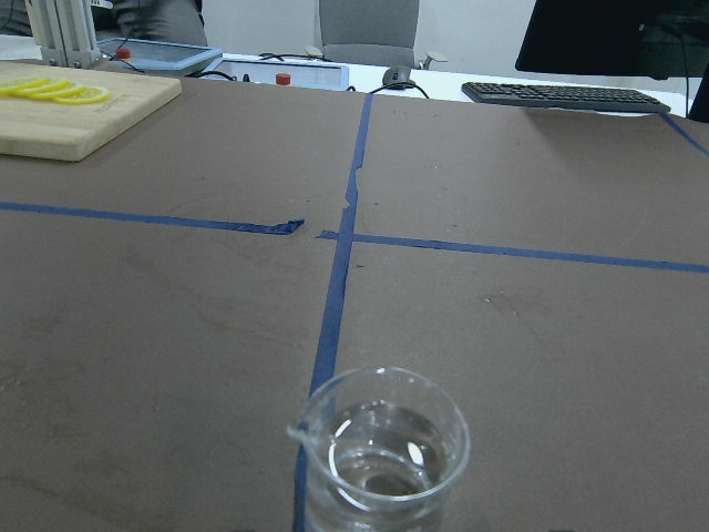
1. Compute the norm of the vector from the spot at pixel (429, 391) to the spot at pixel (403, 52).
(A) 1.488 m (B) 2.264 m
B
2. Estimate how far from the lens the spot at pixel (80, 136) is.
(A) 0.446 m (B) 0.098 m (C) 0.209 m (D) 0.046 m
A
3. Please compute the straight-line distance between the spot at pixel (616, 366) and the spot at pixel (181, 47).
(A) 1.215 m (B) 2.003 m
A
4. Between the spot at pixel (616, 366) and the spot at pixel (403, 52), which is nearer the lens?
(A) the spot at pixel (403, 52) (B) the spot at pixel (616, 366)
B
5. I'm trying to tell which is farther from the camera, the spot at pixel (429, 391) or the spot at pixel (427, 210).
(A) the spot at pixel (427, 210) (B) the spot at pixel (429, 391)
A
